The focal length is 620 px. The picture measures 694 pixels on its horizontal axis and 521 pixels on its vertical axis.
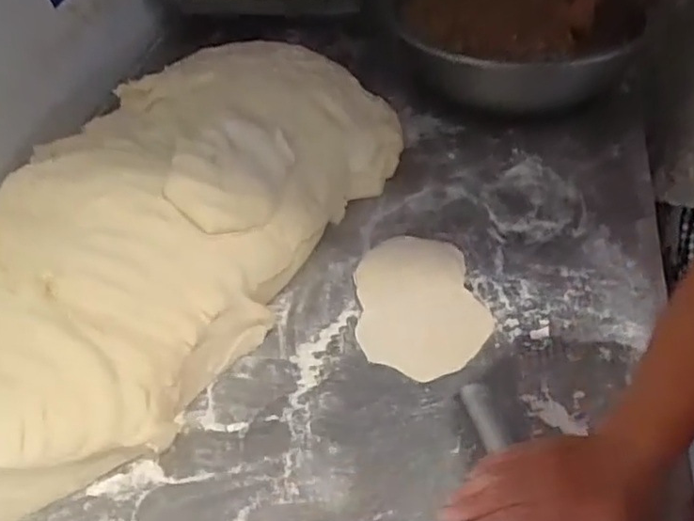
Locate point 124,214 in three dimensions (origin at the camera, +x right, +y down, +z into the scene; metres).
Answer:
(-0.223, -0.044, 0.633)

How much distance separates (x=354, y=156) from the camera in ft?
2.54

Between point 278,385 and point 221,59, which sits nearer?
point 278,385

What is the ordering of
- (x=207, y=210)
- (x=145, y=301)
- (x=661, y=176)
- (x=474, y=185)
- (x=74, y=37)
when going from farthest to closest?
(x=661, y=176) → (x=74, y=37) → (x=474, y=185) → (x=207, y=210) → (x=145, y=301)

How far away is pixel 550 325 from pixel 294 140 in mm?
343

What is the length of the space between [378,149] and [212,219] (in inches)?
10.10

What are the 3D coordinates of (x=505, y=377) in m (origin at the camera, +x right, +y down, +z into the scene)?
(0.153, 0.113, 0.590)

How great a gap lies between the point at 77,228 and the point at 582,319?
51.7 centimetres

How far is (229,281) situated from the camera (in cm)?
62.2

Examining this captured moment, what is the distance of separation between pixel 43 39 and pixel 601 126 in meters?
0.87

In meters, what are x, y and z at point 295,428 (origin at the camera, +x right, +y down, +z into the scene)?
(-0.048, 0.158, 0.574)

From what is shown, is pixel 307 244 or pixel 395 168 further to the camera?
pixel 395 168

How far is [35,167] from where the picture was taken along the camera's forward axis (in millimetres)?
700

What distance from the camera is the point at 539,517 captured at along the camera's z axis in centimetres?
46.7

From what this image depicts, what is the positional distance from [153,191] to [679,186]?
2.781ft

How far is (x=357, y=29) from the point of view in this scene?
104.0 centimetres

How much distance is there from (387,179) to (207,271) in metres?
0.29

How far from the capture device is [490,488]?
491 millimetres

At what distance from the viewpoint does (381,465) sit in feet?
1.79

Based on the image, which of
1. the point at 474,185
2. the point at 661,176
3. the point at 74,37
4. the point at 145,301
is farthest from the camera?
the point at 661,176

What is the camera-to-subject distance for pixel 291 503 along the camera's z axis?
0.52m

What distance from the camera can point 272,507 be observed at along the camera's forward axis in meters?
0.52

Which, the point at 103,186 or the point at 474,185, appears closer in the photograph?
the point at 103,186
